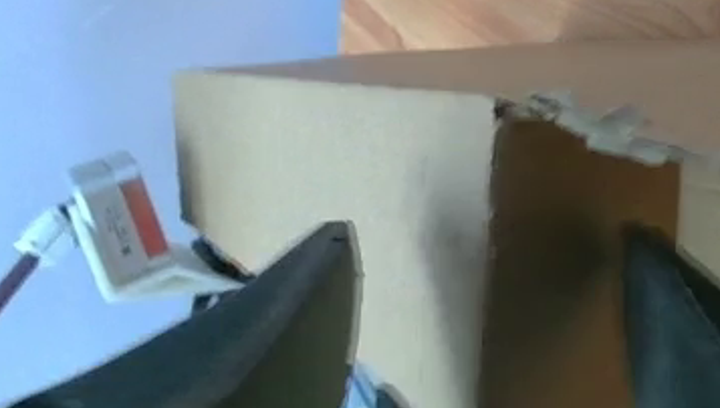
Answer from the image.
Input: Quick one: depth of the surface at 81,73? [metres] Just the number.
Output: 0.700
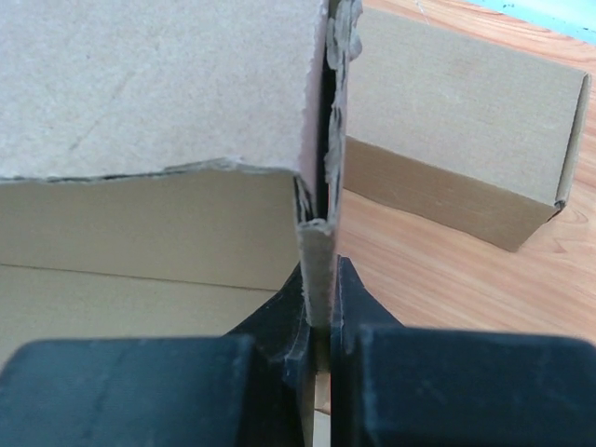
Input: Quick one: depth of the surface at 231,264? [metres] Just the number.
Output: 0.205
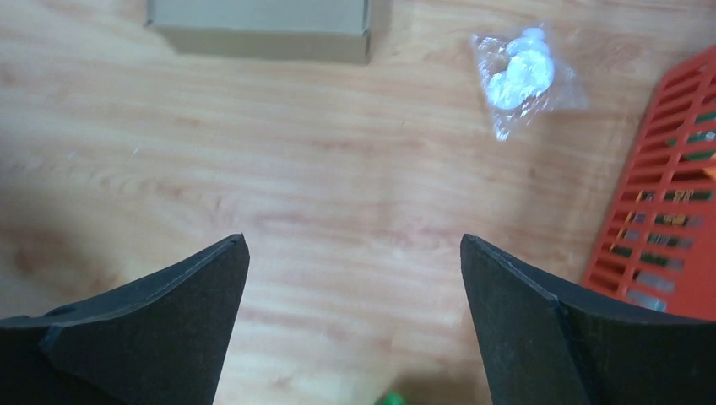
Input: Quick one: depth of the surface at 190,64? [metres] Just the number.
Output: 0.339
